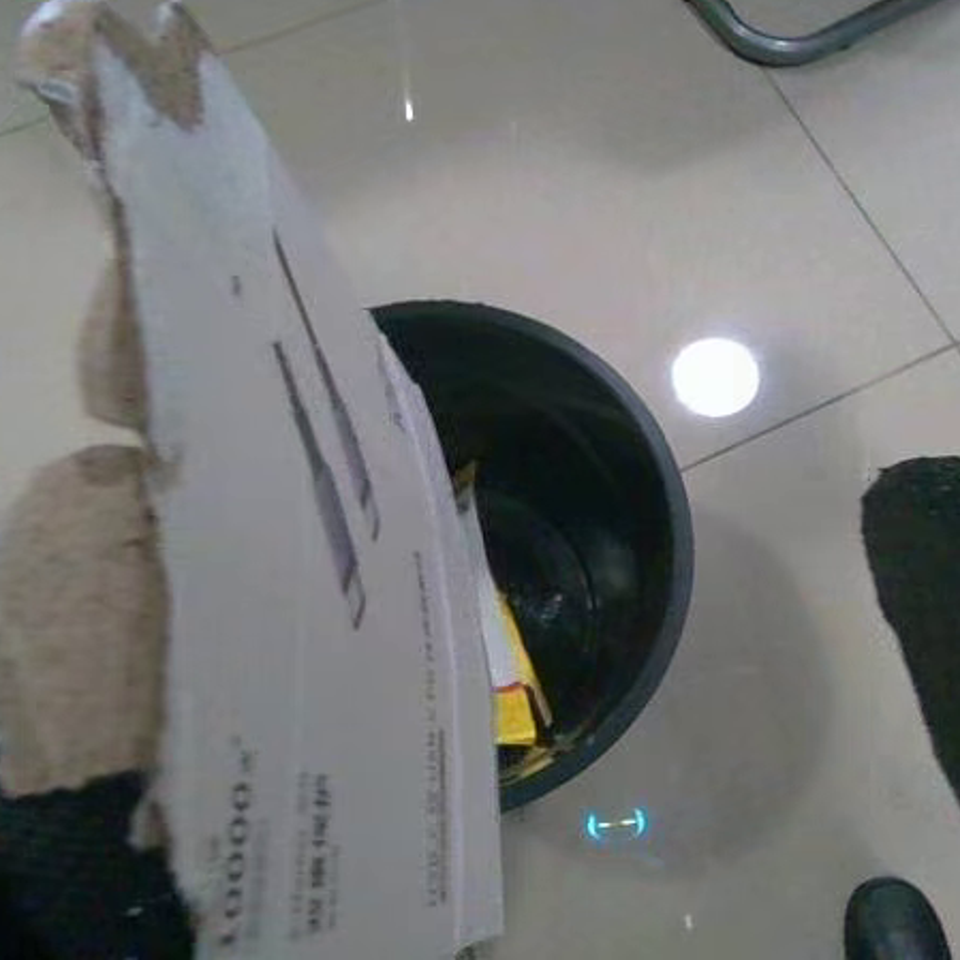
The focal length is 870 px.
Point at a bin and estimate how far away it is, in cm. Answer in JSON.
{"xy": [584, 554], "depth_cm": 63.3}
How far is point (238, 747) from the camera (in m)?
0.089
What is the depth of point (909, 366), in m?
0.720
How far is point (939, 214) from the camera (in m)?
0.771
